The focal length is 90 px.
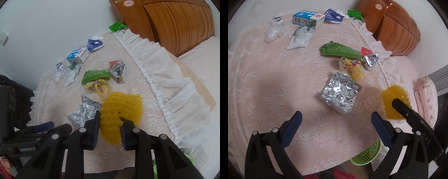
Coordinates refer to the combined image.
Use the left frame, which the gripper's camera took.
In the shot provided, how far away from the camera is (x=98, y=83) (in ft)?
0.72

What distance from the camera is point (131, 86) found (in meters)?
0.21

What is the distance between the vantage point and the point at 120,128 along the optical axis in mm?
91

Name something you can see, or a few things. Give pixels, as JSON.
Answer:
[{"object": "yellow foam fruit net", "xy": [121, 108]}, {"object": "lace-covered round table", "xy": [139, 85]}, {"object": "wooden headboard", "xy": [175, 20]}]

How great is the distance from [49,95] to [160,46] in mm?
497

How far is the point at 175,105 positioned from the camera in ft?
0.45

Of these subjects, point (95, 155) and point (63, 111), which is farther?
point (63, 111)

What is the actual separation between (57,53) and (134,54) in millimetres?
470

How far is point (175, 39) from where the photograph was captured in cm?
40.0

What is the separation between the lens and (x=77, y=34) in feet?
1.41

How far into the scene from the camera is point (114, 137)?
0.10 m

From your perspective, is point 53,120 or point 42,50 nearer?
point 53,120

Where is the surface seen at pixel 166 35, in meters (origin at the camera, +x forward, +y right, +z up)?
(0.372, 0.317, 0.309)

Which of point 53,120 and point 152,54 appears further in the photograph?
point 53,120

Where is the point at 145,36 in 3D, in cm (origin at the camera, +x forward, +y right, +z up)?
(40.3, 19.6, 29.0)

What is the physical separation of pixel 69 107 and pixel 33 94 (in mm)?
484

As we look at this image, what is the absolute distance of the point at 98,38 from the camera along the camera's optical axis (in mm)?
336

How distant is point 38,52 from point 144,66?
60.0cm
